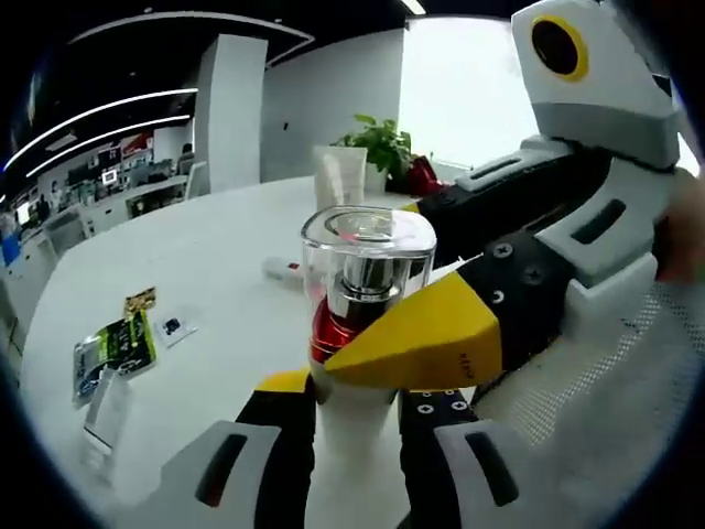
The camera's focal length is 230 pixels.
**Question:** With the white tabletop at pixel x=209, y=276 as zero, what's the depth of pixel x=256, y=159 (m)?
**Answer:** Roughly 2.35 m.

**Question:** what depth is pixel x=331, y=110 at
[m]
**Answer:** That's 2.51 m.

**Question:** What's the 3D distance pixel x=256, y=159 to the white tabletop at pixel x=209, y=276 (m)?
**Answer:** Close to 2.95 m.

**Question:** Pixel x=295, y=357 is how far from the camera (m)?
**Answer:** Maybe 0.21 m.

